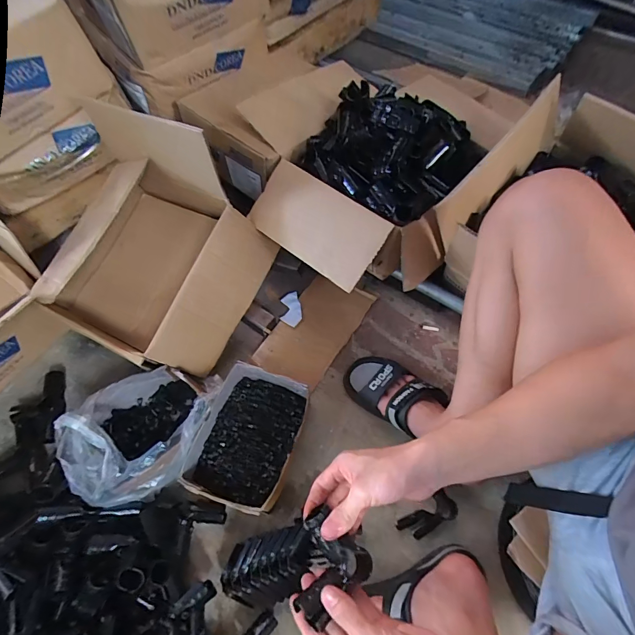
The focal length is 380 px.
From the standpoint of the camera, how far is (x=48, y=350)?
0.775 metres

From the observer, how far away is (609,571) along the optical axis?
36.6 centimetres

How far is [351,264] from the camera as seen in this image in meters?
0.633

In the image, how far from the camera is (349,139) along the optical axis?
0.644m

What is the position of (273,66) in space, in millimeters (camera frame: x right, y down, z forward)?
(-114, -643, 962)

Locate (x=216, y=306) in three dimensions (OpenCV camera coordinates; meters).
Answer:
(-0.192, -0.021, 0.718)

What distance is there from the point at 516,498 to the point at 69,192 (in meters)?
1.006

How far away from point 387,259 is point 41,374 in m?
0.727

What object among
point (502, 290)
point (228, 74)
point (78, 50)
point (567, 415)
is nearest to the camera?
point (567, 415)

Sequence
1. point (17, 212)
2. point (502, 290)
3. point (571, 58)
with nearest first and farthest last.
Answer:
point (502, 290) < point (17, 212) < point (571, 58)

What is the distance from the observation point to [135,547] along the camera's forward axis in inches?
20.82

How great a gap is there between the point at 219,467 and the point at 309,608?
300 millimetres

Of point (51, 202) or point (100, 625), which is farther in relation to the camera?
point (51, 202)

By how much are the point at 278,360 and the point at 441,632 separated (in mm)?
480

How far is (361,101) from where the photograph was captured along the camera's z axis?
658 mm

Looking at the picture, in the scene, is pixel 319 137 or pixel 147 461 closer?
pixel 147 461

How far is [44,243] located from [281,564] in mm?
833

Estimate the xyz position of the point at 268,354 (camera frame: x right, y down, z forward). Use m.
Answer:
(-0.099, 0.075, 0.759)

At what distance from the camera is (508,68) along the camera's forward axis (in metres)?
1.181

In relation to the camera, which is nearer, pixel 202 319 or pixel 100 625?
pixel 100 625

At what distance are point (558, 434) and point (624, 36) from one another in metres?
1.652

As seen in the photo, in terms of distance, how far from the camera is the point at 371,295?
82.4cm

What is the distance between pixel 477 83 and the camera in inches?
46.88
